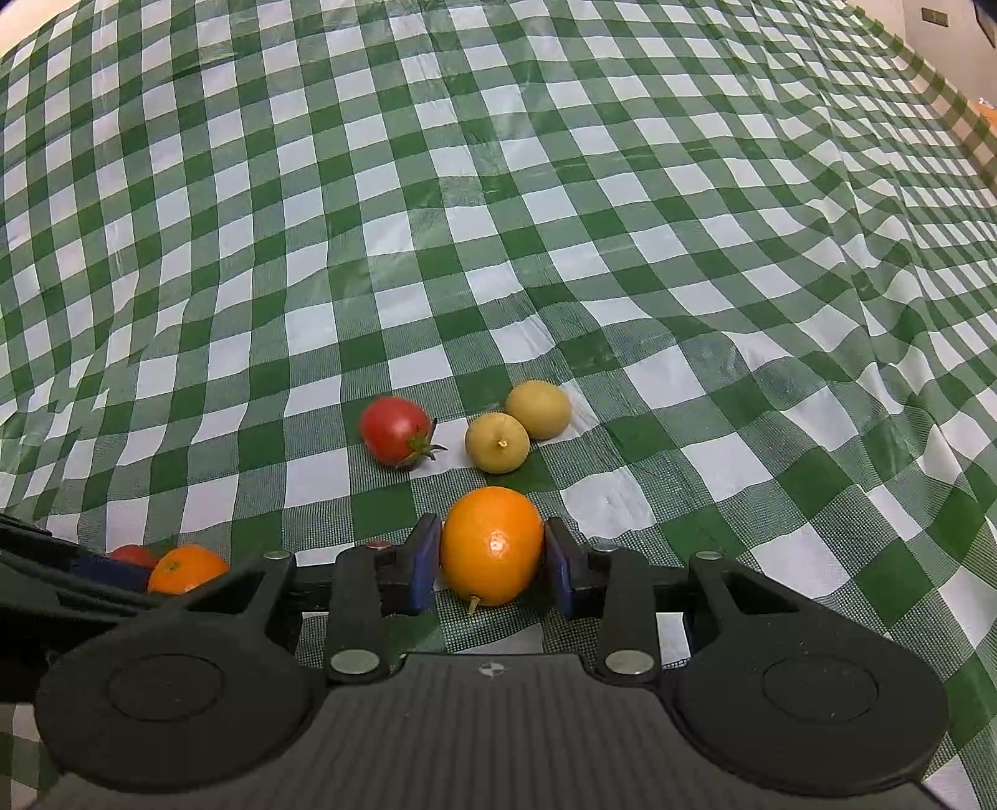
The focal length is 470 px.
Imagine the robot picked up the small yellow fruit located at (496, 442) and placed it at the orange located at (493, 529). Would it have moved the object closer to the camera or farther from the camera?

closer

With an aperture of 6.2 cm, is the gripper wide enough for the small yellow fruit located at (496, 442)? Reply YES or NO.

YES

